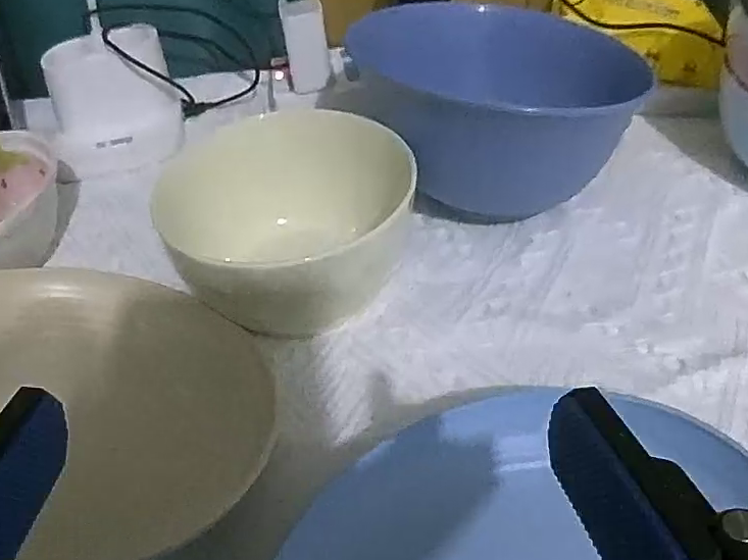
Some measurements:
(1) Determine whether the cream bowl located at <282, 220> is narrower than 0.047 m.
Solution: nope
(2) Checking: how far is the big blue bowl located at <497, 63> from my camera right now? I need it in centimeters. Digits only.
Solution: 36.6
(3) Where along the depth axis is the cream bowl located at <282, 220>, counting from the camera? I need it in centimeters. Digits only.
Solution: 33.8
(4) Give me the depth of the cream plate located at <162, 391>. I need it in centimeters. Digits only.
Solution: 26.2
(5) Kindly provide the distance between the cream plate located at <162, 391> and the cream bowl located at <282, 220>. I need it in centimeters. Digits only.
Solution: 11.7
